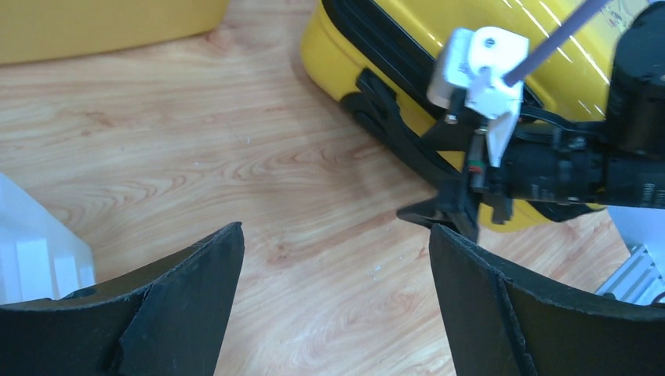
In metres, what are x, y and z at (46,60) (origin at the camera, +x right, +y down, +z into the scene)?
(-0.285, -0.128, 0.327)

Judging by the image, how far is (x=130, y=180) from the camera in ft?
1.08

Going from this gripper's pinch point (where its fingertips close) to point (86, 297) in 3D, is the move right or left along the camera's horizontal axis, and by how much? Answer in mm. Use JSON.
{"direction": "left", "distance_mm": 52}

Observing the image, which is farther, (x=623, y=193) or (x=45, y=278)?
(x=623, y=193)

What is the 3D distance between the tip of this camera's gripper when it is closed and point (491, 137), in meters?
0.12

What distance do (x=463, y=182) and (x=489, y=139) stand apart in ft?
0.10

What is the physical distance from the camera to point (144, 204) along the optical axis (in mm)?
328

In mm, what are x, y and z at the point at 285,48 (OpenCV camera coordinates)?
(-73, -195, 460)

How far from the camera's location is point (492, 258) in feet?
0.34

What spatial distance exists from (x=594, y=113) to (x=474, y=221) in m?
0.22

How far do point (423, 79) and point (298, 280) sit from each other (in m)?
0.25

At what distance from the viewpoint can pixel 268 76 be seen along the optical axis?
1.426 ft

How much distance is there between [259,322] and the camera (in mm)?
342

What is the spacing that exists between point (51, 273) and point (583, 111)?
17.70 inches

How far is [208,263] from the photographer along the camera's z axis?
108 mm

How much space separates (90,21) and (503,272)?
38.3 cm

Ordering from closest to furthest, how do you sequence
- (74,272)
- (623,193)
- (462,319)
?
1. (462,319)
2. (623,193)
3. (74,272)

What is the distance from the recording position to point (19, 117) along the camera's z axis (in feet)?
1.00

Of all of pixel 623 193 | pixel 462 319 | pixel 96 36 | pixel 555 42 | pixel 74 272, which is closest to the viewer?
pixel 462 319

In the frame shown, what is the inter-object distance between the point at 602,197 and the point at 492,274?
0.18 metres

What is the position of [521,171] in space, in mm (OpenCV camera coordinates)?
(125, -13, 229)

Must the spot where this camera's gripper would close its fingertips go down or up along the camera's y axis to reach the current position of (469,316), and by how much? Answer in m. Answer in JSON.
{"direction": "down", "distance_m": 0.021}

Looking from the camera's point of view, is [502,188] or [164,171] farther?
[164,171]

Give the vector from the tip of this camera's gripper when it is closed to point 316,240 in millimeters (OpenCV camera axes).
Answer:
(-24, 40, 248)

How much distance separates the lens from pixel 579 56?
0.33 m

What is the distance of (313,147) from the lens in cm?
43.3

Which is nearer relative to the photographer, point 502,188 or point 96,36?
point 502,188
